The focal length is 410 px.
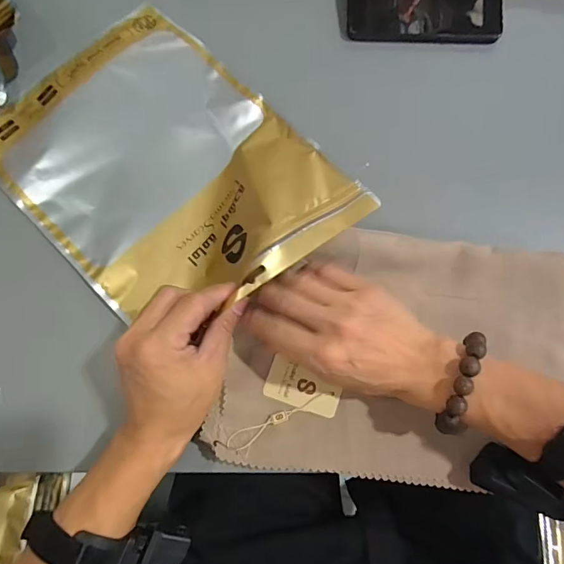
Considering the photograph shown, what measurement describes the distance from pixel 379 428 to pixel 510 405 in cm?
10.8

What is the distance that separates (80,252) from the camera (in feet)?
1.333

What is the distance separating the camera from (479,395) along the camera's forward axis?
0.280 meters

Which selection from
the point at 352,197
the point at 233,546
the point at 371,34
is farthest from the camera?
the point at 371,34

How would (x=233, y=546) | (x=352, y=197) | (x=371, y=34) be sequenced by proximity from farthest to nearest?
(x=371, y=34) → (x=233, y=546) → (x=352, y=197)

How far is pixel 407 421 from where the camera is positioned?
33.7 cm

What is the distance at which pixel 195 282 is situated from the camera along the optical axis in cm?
39.0

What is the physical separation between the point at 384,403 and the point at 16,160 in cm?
42.4

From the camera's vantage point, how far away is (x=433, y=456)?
326 millimetres

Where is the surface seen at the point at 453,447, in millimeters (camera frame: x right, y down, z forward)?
(142, 136, 325)

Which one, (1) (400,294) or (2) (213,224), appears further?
(2) (213,224)

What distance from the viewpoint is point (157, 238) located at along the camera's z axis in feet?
1.367

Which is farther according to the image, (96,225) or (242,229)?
(96,225)

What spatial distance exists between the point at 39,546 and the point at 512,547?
0.427 metres

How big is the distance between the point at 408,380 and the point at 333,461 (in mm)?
98

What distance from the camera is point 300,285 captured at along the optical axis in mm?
312

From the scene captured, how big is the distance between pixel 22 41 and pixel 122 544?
0.502 metres

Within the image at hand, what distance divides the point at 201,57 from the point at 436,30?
25.2 cm

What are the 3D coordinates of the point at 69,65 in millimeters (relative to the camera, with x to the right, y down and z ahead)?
(-220, -224, 463)

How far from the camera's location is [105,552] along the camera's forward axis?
282 mm

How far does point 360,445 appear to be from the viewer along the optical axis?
1.100 ft

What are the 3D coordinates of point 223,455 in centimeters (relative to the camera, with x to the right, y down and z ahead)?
(-4.8, 14.3, 33.4)

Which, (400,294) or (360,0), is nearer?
(400,294)
